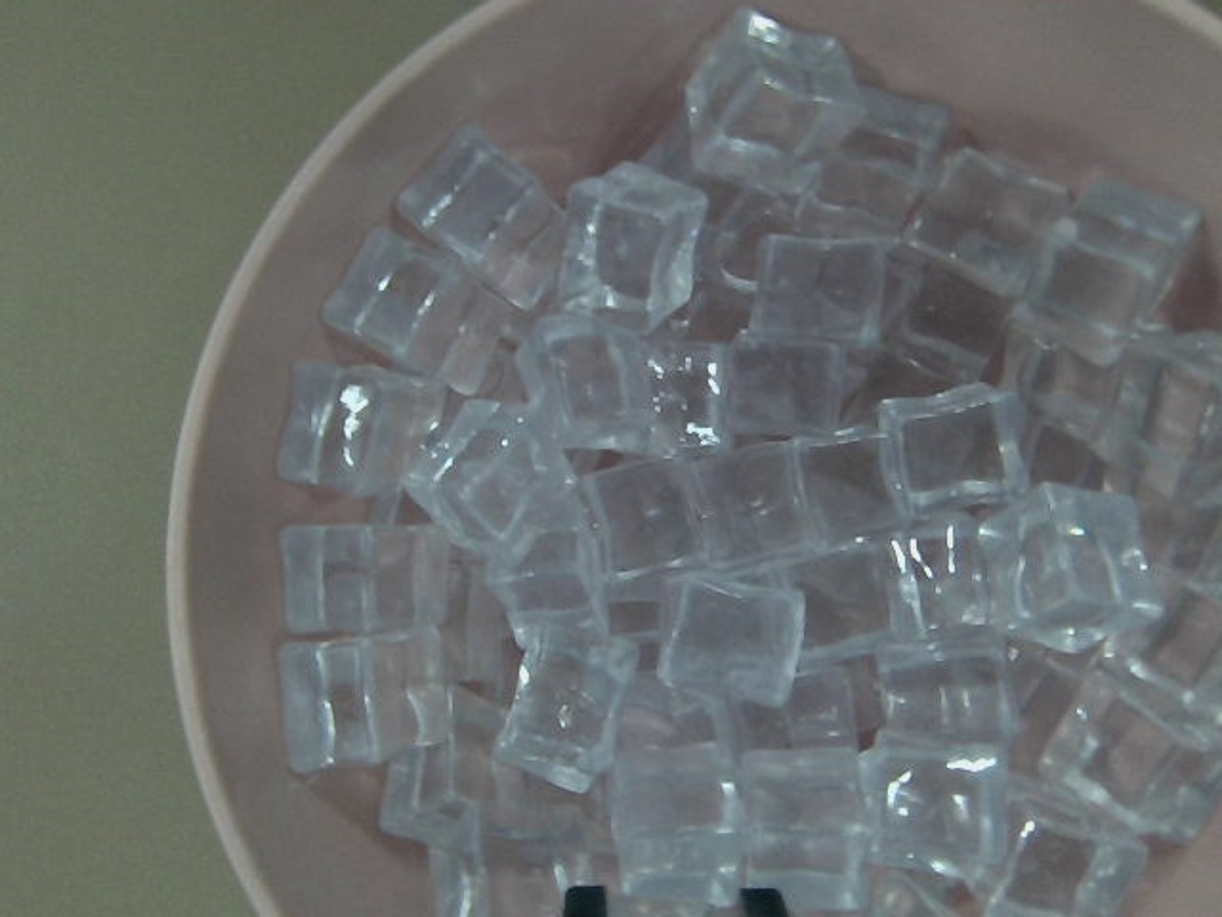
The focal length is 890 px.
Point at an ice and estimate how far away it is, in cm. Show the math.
Pixel: (358, 425)
Opposite edges: (288, 415), (423, 442)
Size in the image = √((423 − 288)² + (442 − 415)²) = 138 px
True size ≈ 2.5 cm
Depth = focal length × true size ÷ size in the image = 890 × 2.5 ÷ 138 = 16.1 cm
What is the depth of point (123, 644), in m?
0.241
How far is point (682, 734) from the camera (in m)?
0.174
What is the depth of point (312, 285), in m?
0.155
